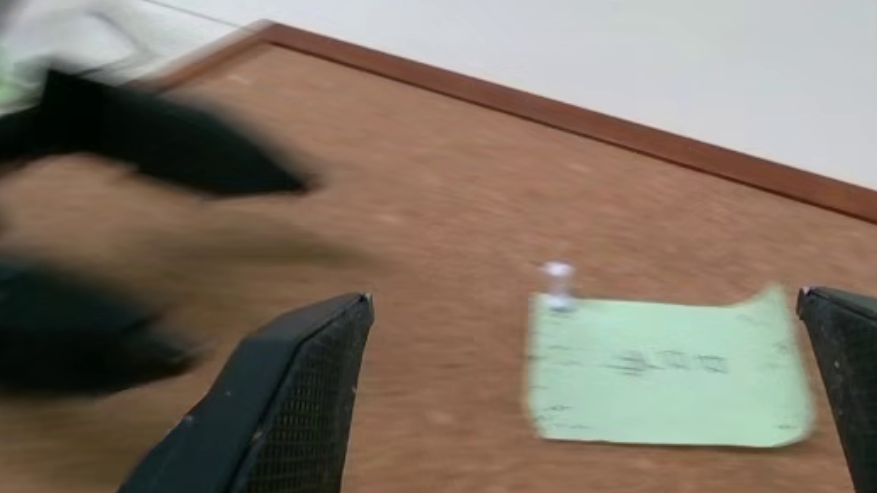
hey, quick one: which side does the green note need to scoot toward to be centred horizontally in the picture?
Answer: Left.
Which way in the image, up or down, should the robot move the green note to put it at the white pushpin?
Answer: Up.
